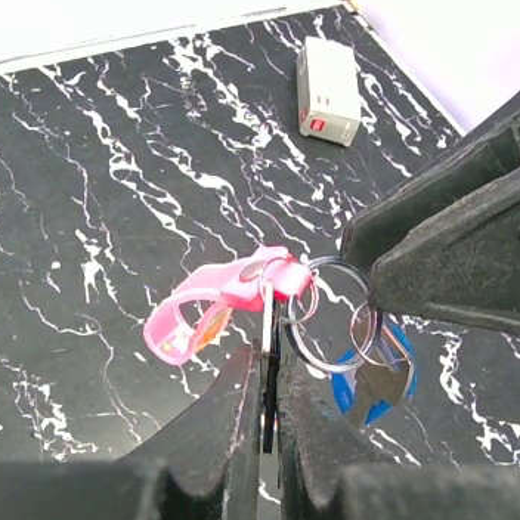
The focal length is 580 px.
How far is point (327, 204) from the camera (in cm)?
54.9
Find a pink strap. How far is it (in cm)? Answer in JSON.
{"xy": [232, 284], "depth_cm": 15.8}
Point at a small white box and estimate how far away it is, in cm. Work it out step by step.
Location: (327, 81)
Opposite edges: (297, 91), (358, 91)
Apparent span = 358 − 297 = 61 px
Actual span ≈ 6.2 cm
Distance = focal length × actual span ÷ apparent span = 580 × 6.2 ÷ 61 = 59.0 cm
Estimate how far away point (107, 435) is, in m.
0.384
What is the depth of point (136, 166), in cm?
50.1
